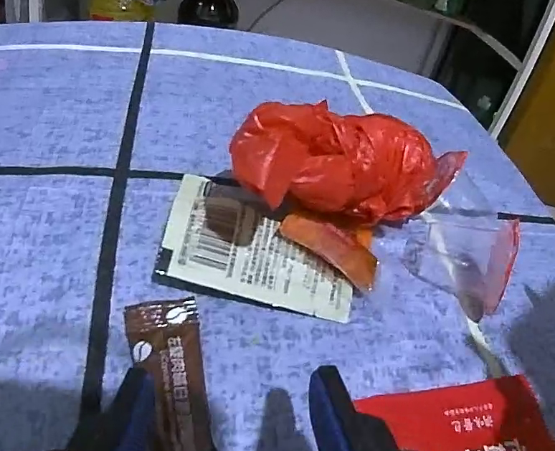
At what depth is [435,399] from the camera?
0.158 metres

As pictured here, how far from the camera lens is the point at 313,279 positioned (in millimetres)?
178

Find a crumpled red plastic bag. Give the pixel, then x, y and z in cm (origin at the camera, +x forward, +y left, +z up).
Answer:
(335, 162), at (16.6, -2.2, 2.4)

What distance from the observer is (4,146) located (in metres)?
0.199

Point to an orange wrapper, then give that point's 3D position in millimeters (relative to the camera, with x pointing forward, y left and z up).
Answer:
(332, 248), at (179, -22, -9)

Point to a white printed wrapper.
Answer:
(257, 259)

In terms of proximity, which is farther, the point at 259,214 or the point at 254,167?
the point at 259,214

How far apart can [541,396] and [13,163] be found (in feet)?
0.932

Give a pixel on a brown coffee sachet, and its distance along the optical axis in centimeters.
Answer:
(190,438), 12.1 centimeters

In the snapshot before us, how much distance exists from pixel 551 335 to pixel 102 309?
0.224m

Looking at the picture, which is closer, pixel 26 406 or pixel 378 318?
pixel 26 406

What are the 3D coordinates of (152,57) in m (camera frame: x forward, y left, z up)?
(0.306, 0.091, 0.129)

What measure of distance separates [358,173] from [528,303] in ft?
0.435

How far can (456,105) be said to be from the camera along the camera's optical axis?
1.295ft

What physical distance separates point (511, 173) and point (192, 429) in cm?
31.4

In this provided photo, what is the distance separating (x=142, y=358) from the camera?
0.445ft

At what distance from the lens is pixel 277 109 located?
143 mm

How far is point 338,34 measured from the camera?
120.6 centimetres

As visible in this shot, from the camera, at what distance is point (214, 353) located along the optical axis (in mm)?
150

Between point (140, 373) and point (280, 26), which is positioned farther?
point (280, 26)

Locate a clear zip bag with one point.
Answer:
[465,259]

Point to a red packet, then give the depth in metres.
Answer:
[472,438], 0.146 metres

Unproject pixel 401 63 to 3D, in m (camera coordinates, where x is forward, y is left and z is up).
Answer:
(1.290, -0.398, 0.512)
